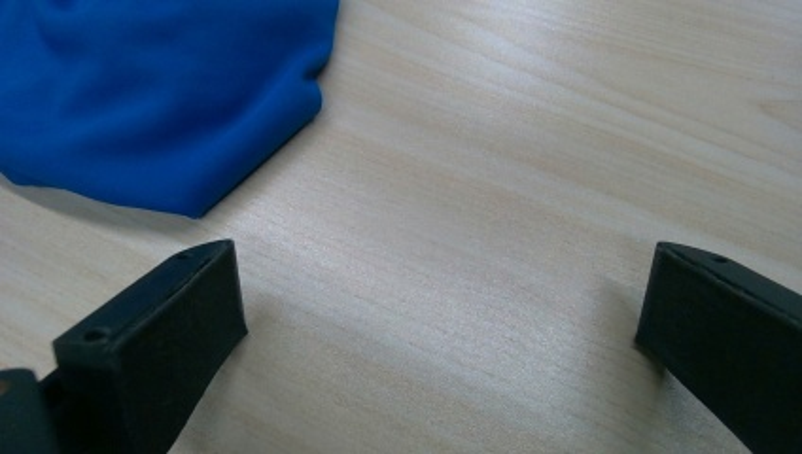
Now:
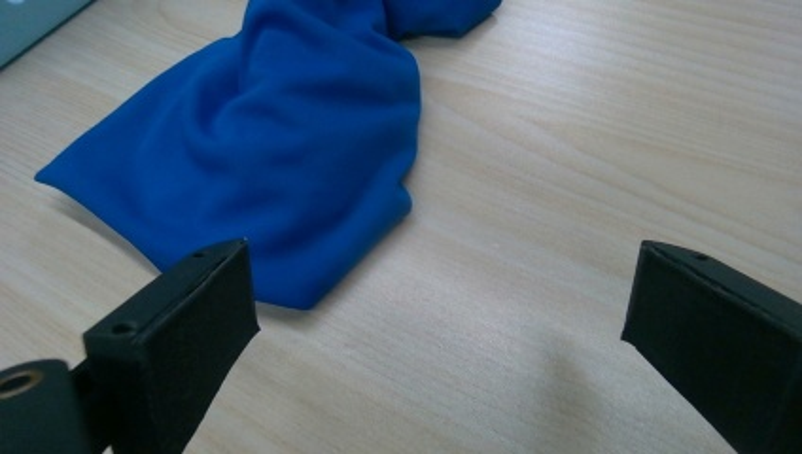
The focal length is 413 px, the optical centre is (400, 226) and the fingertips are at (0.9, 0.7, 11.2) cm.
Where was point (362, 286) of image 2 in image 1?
[262, 192]
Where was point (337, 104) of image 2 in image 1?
out of view
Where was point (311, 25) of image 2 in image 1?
out of view
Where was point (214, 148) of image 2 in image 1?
[71, 28]
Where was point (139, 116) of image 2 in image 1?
out of view
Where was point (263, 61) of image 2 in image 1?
out of view
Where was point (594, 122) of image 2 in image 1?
[554, 23]
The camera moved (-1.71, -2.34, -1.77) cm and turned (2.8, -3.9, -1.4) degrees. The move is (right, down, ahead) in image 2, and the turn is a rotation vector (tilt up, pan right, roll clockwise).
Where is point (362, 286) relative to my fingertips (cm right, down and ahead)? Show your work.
Match in image 1: (262, 192)
Lens distortion: small
Without the rotation = (262, 192) rotated by (-2.8, 3.9, 1.4) degrees = (294, 210)
Disparity in y = 210 − 286 = -76 px
Pixels from centre = 210 − 226 = -16 px
Depth = (focal length × move down − pixels from centre × move ahead) / disparity = (413 × (-2.34) − (-16) × (-1.77)) / (-76) = (-966.42 − 28.32) / (-76) = -994.74 / (-76) = 13.1 cm
Right of the camera = (x − centre x) × depth / focal length = (362 − 400) × 13.1 / 413 = -1.2 cm
Down from the camera = (y − centre y) × depth / focal length = (286 − 226) × 13.1 / 413 = 1.9 cm
Offset = (right, down, depth) − fingertips = (-1.2, 1.9, 13.1) − (0.9, 0.7, 11.2) = (-2.1, 1.2, 1.9) cm
Between the fingers? maybe
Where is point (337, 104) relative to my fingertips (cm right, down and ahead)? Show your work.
Match in image 1: out of view, so can't triangulate
Depth ≈ 13.4 cm
Right of the camera = (x − centre x) × depth / focal length = (337 − 400) × 13.4 / 413 = -2.0 cm
Down from the camera = (y − centre y) × depth / focal length = (104 − 226) × 13.4 / 413 = -4.0 cm
Offset = (right, down, depth) − fingertips = (-2.0, -4.0, 13.4) − (0.9, 0.7, 11.2) = (-2.9, -4.7, 2.2) cm
Between the fingers? no
